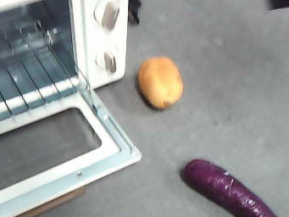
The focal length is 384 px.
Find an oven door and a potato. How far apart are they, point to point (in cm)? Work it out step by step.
Oven door: at (14, 166), depth: about 54.8 cm
Potato: at (159, 82), depth: about 56.7 cm
Difference across the image: about 24.4 cm
Depth difference = 56.7 - 54.8 = 1.9 cm
Total distance = sqrt(difference across the image^2 + depth difference^2) = sqrt(24.4^2 + 1.9^2) = 24.5 cm
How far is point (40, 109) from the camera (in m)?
0.558
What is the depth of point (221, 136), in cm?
58.3
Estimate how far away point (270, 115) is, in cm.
60.7
